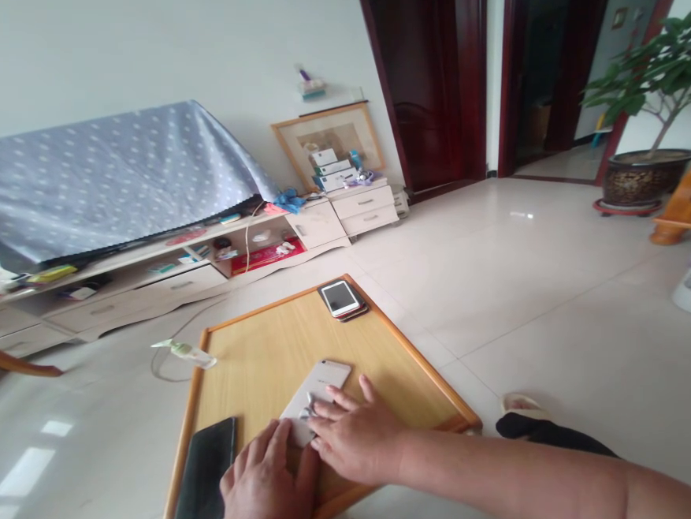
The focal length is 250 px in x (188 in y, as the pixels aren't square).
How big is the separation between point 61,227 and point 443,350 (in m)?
2.48

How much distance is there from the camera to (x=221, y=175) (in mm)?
1651

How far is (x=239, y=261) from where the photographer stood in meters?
2.05

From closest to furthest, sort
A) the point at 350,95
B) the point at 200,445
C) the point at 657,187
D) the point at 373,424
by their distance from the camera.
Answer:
the point at 373,424 → the point at 200,445 → the point at 657,187 → the point at 350,95

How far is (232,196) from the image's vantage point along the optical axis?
5.634ft

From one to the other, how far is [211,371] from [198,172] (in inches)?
60.54

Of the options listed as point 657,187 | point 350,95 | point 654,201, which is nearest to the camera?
point 657,187

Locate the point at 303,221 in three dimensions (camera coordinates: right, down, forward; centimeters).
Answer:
(-26.6, -34.0, 174.4)

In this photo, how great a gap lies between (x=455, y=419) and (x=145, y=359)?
1835mm

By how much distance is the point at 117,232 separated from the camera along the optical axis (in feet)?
6.07

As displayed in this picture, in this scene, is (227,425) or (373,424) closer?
(373,424)

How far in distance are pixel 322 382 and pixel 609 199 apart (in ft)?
6.38

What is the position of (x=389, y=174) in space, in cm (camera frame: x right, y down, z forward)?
(37.8, -94.6, 209.3)

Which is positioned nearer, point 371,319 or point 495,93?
point 371,319

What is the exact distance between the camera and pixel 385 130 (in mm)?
1920

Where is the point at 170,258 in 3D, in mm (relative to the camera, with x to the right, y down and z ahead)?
(-1138, -5, 1842)

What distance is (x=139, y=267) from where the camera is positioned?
77.93 inches

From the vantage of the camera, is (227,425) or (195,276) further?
(195,276)

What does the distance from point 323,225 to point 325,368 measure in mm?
1458

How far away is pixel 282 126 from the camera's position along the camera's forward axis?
1777 mm

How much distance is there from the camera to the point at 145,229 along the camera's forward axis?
182.8 centimetres

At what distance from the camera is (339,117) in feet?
6.08

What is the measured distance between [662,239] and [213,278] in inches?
100.02
